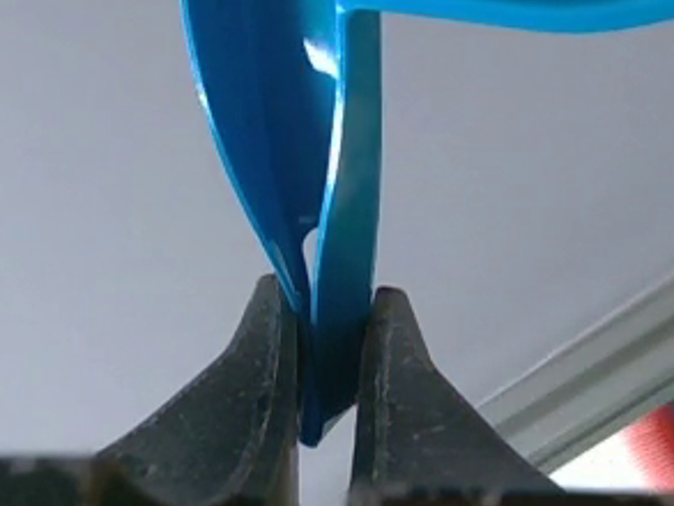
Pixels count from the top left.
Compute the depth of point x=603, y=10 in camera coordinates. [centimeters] 7.8 cm
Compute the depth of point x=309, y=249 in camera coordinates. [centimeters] 13.8 cm
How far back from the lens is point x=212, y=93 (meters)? 0.101 m
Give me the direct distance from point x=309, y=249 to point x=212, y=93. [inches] 1.7 in
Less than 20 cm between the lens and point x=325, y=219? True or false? True
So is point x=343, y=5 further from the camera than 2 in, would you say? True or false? True
